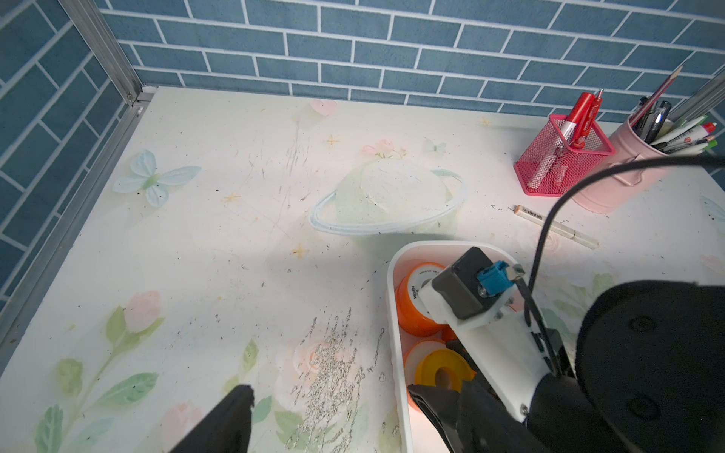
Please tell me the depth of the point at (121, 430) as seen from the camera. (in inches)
The camera is 9.8 inches from the point at (121, 430).
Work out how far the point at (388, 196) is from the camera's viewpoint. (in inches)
The point at (388, 196) sits about 16.4 inches away.
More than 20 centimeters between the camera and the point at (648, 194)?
Yes.
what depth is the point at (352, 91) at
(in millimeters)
It's about 544 millimeters away.
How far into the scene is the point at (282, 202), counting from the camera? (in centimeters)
Its depth is about 39.2 centimeters.
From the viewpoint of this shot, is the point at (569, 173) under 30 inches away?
Yes.
